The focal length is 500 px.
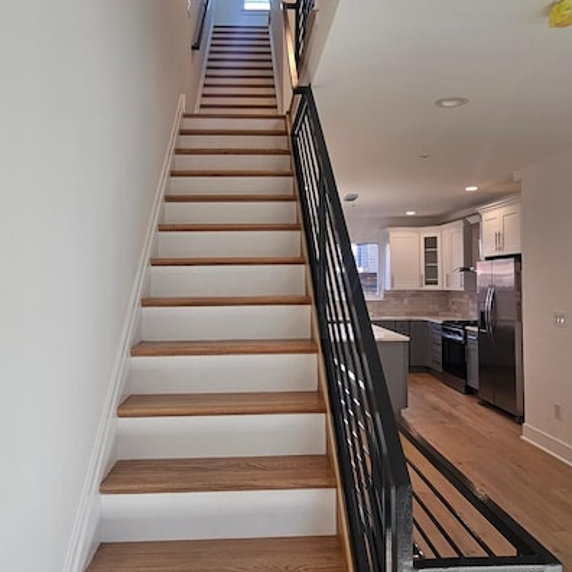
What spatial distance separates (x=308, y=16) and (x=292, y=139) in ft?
2.67

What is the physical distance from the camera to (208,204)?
3189mm

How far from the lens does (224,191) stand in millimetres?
3435

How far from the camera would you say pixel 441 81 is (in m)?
2.70

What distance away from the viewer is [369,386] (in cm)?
140

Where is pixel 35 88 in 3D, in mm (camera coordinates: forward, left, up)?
(1250, 657, 516)

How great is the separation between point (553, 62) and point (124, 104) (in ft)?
6.83

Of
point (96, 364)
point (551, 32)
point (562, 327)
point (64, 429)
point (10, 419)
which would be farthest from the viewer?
point (562, 327)

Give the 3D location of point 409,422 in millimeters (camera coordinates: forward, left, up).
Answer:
(5530, -1303, -1452)

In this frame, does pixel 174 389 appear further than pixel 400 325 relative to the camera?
No

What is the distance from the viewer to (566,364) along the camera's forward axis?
176 inches

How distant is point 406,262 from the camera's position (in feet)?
29.1

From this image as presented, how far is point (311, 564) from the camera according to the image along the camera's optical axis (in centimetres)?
167

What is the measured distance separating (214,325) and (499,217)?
15.9 ft

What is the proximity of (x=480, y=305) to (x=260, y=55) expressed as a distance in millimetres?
4222

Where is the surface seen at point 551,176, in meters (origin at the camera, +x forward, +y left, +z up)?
(4.60, -2.35, 0.98)

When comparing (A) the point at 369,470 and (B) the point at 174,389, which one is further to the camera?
(B) the point at 174,389

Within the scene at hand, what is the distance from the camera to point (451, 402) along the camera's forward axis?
21.6 feet

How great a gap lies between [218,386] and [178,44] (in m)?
2.95

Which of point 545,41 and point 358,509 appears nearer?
point 358,509

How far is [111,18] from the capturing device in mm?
1995

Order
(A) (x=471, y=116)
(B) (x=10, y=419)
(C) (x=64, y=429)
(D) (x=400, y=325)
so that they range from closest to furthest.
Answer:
(B) (x=10, y=419) → (C) (x=64, y=429) → (A) (x=471, y=116) → (D) (x=400, y=325)

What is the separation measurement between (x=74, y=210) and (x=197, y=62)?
13.6 ft
